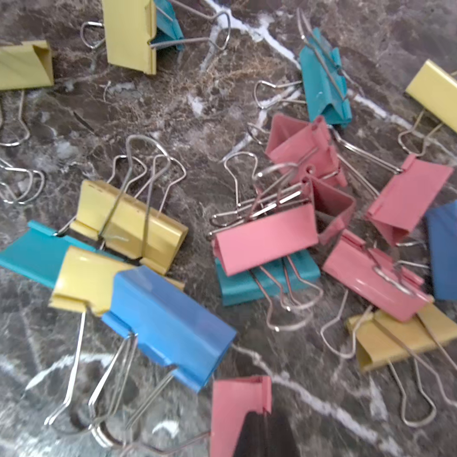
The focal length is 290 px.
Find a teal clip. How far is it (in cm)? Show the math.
Location: (325, 95)
Opposite edges: (303, 82), (342, 75)
Size in the image = √((342 - 303)² + (82 - 75)²) = 40 px
Actual size ≈ 2.6 cm
Distance from the camera = focal length × actual size / size in the image = 290 × 2.6 / 40 = 18.9 cm
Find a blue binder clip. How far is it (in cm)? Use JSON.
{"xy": [456, 261], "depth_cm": 16.0}
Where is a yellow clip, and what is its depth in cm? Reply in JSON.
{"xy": [4, 68], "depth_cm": 16.1}
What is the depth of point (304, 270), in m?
0.15
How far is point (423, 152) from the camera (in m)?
0.19
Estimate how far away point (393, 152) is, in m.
0.19
